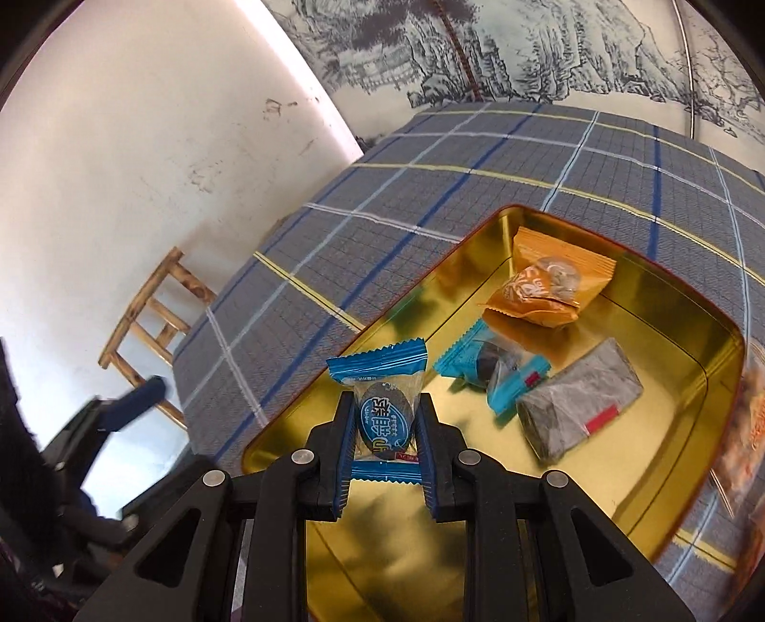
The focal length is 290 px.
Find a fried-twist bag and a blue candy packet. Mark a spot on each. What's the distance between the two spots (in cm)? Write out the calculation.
Fried-twist bag: pixel (559, 277), depth: about 13.8 cm
Blue candy packet: pixel (383, 379), depth: about 11.8 cm
Difference in the image plane: about 10.6 cm
Depth difference = 13.8 - 11.8 = 2.0 cm
Distance = sqrt(difference in the image plane^2 + depth difference^2) = sqrt(10.6^2 + 2.0^2) = 10.8 cm
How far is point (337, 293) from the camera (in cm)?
26.6
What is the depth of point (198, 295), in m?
0.657
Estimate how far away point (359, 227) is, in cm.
31.4
